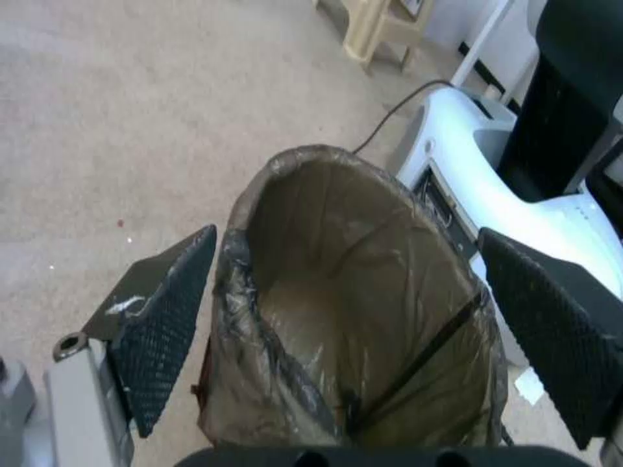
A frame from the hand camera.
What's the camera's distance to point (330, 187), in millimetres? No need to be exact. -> 331
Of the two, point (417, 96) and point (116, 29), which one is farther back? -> point (417, 96)
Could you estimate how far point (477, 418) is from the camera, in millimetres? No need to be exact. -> 288
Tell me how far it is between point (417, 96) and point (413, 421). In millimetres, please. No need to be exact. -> 1126
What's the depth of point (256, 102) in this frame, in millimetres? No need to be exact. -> 766
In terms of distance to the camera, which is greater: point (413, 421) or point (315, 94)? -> point (315, 94)
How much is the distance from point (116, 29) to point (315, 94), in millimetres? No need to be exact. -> 492
